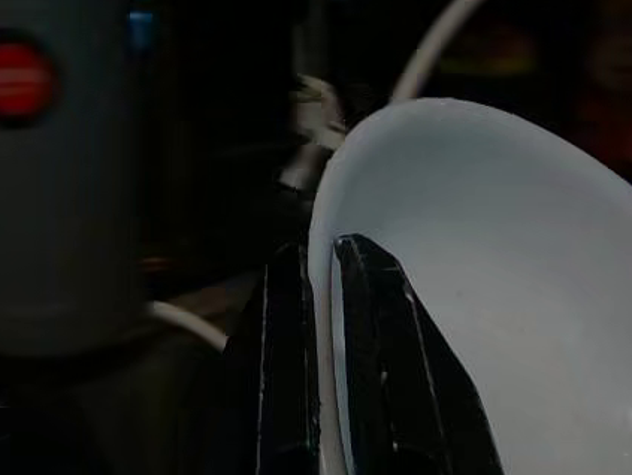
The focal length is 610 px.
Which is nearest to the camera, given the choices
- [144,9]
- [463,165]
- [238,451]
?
[238,451]

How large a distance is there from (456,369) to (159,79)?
39.0 centimetres

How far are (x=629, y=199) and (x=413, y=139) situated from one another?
0.235 feet

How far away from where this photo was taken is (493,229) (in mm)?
173

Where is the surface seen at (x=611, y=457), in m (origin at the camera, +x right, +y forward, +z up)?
(0.073, 0.160, -0.054)

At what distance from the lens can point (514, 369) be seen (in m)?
0.167

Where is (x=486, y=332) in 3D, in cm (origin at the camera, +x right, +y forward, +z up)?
(4.5, 16.8, -2.5)

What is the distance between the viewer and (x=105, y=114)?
0.337 meters

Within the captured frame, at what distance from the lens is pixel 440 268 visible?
0.165 m

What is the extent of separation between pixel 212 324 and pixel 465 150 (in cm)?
33.4

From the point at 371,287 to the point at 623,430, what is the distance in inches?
4.50

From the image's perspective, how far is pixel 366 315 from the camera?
83mm

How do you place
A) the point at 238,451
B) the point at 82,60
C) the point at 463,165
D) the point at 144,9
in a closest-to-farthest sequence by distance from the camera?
the point at 238,451 < the point at 463,165 < the point at 82,60 < the point at 144,9

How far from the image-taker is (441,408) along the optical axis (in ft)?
0.238

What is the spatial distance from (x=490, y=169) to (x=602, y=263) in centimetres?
4.4

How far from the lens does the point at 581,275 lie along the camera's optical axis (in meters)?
0.180

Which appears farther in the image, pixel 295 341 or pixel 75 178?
pixel 75 178

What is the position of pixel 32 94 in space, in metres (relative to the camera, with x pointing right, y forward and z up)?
(-0.147, 0.301, 0.074)

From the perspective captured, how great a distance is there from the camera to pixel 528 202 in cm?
17.4

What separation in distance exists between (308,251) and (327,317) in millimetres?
14

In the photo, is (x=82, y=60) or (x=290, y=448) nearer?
(x=290, y=448)

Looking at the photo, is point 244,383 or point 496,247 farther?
point 496,247

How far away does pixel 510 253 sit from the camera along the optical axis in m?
0.176
